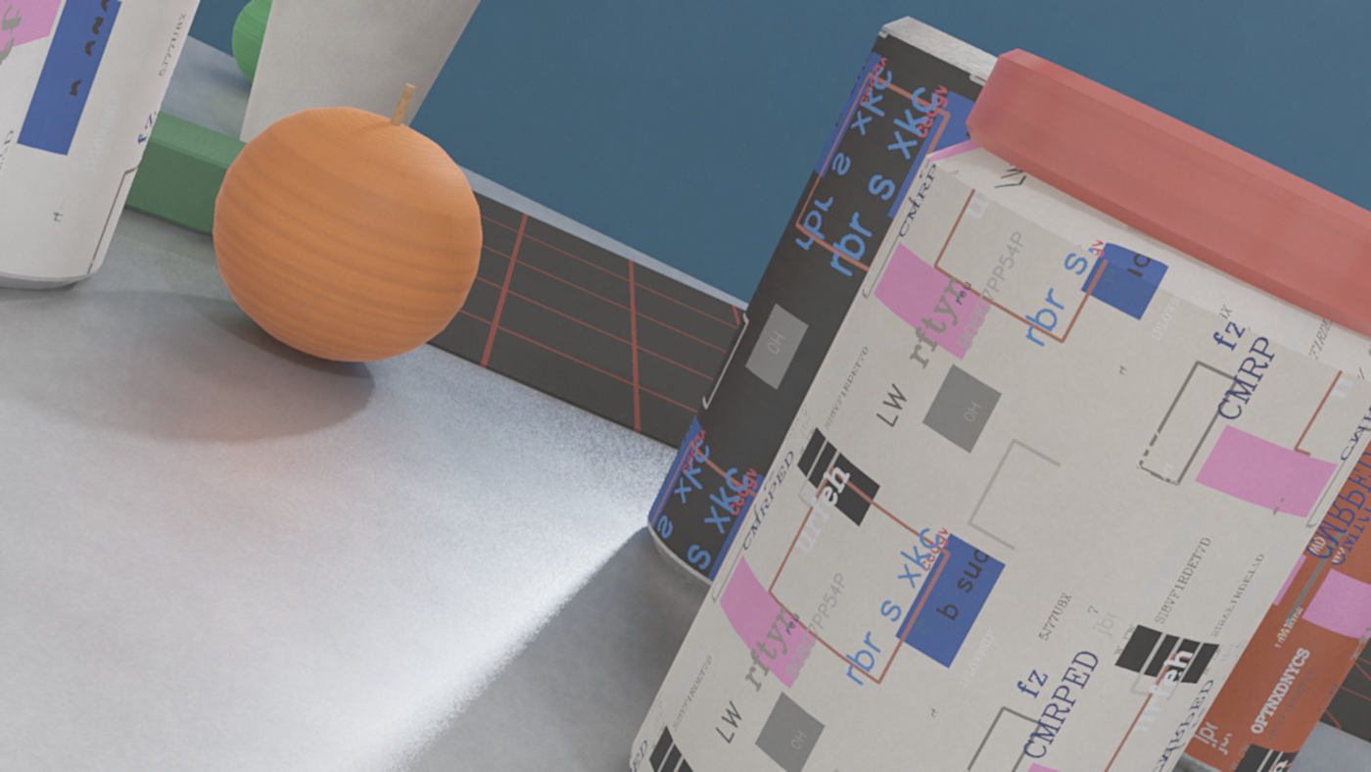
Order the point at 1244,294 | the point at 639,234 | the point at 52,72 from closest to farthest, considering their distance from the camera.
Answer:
1. the point at 1244,294
2. the point at 52,72
3. the point at 639,234

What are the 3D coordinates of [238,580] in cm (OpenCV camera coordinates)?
(-7.7, 3.4, 28.3)

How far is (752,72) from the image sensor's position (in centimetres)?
104.1

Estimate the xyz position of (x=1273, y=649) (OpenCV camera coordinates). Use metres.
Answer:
(0.141, 0.063, 0.393)

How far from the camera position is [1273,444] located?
21.9cm

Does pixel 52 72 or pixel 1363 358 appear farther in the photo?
pixel 52 72

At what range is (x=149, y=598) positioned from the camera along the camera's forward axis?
0.265 m

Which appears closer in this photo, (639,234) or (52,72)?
(52,72)

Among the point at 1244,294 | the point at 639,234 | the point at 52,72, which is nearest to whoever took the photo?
the point at 1244,294

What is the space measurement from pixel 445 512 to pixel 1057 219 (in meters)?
0.172

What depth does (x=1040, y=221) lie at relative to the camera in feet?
0.723

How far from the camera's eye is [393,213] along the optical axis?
376 mm

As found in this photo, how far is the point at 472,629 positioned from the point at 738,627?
2.90 inches

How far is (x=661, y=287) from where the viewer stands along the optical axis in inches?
25.74

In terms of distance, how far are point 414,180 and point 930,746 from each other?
0.205m

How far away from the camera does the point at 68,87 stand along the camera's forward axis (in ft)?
1.119

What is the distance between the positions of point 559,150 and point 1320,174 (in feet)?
1.569

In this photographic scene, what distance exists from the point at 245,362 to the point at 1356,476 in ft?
0.852

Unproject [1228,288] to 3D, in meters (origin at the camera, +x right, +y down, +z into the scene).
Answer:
(0.071, -0.013, 0.215)

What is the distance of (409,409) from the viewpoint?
0.400m

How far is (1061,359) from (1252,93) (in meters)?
0.865

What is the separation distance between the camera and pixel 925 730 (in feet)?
0.754

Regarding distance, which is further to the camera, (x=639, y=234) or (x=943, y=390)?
(x=639, y=234)
